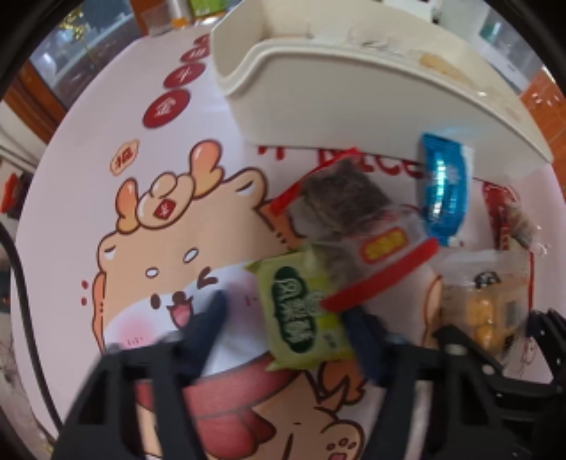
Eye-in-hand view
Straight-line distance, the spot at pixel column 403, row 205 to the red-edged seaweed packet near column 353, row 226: 7 cm.
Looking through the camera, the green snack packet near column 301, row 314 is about 10 cm away.
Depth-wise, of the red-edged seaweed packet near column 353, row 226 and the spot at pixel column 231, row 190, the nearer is the red-edged seaweed packet near column 353, row 226.
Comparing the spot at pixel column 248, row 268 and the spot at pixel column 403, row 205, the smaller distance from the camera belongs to the spot at pixel column 248, row 268.
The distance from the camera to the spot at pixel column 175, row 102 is 17 cm.
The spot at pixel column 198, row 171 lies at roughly 15 cm from the camera.
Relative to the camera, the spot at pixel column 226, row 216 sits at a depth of 14 cm.
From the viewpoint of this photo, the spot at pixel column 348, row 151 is 14 cm away.
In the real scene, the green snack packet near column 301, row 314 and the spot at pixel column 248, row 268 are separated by 4 cm, point to point.
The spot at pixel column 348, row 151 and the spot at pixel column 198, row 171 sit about 11 cm from each other.
